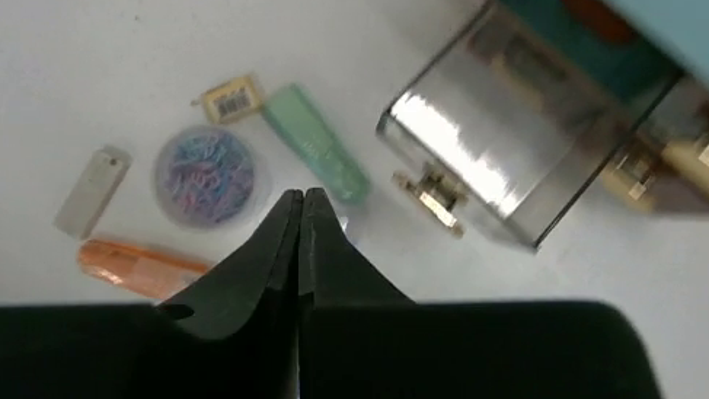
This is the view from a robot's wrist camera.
Query: Does the small bottle at (156,275) sit on the left-hand side of the gripper in this picture? (Y/N)
Result: Y
Query: depth from camera for the small bottle at (156,275)
Measure in mm.
Result: 342 mm
